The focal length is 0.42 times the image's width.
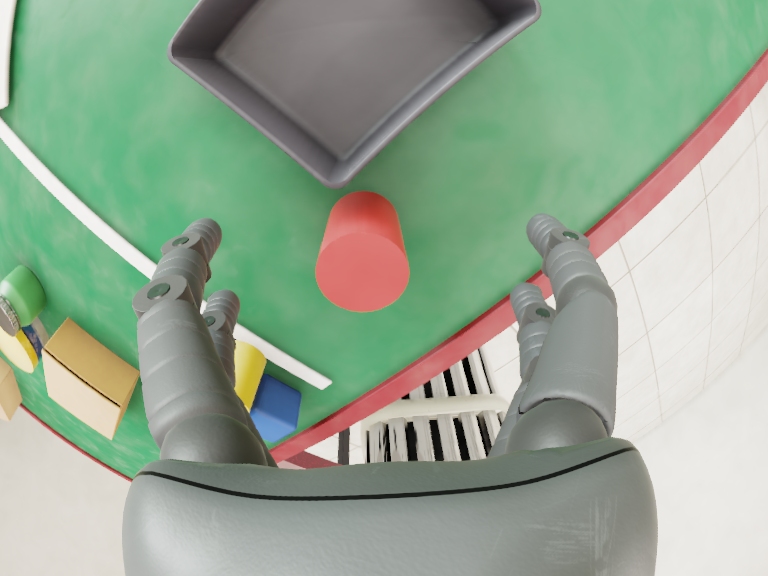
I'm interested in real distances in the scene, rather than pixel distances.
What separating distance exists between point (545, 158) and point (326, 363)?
23.3 centimetres

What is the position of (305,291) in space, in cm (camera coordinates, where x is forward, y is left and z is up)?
(22.6, 5.7, -0.3)

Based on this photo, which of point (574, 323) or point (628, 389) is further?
point (628, 389)

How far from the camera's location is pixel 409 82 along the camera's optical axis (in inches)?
5.81

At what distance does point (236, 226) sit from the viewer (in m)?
0.19

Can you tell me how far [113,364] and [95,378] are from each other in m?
0.03

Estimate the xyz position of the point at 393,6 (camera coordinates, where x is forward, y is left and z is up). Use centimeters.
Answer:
(12.2, -0.5, 14.7)

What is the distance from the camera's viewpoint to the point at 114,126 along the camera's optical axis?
0.465ft

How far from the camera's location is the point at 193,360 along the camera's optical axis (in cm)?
5.3

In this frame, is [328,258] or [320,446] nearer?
[328,258]

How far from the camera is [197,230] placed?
0.11 m

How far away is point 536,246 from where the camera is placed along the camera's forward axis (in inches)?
4.64

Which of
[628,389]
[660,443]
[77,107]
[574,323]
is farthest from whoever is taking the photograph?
[660,443]

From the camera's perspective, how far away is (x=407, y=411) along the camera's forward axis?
45.8cm

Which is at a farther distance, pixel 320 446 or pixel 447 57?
pixel 320 446

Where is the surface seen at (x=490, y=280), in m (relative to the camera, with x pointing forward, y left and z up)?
(0.228, -0.079, 0.006)

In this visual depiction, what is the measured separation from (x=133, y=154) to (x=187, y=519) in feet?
0.75

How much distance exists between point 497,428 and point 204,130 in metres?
0.50

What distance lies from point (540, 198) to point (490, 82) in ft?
0.27

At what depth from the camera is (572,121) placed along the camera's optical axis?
0.16 meters

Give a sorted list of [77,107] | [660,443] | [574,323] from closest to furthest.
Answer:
[574,323]
[77,107]
[660,443]

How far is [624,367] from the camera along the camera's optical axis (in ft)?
5.20

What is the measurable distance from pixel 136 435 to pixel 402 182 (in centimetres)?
54.7
